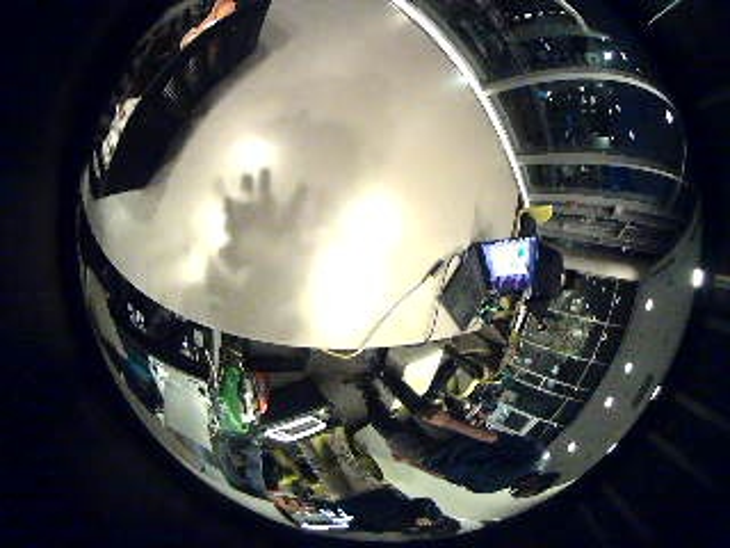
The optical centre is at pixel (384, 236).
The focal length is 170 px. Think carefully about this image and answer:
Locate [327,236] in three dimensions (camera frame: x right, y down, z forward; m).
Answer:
(-0.106, 0.013, 0.292)

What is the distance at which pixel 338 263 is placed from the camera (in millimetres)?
311

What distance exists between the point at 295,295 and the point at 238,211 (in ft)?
0.550

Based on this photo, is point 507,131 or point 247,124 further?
point 507,131

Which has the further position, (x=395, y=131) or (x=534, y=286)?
(x=534, y=286)

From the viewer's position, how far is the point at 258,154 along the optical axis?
0.684 feet

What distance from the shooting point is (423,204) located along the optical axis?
1.407 feet

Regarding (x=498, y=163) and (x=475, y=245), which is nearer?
(x=475, y=245)

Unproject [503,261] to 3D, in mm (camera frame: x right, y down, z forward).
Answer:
(458, 130, 595)

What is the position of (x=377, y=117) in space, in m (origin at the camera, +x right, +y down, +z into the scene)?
(-0.021, -0.232, 0.321)

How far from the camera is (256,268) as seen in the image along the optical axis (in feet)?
0.738

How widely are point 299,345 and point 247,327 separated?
0.357 ft

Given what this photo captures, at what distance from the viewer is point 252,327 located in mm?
219

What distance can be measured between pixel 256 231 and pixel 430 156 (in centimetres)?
42.0

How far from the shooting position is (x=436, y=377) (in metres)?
1.947

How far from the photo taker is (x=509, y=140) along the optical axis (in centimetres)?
199.1

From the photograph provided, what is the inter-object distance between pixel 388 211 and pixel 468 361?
73.30 inches

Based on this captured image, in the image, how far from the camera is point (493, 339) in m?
1.140

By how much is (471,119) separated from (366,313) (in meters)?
0.722

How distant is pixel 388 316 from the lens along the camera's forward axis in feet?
1.312

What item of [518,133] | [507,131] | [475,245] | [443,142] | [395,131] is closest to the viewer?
[395,131]

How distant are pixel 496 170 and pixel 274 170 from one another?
0.859 m

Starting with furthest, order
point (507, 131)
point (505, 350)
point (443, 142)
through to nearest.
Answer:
point (507, 131) → point (505, 350) → point (443, 142)
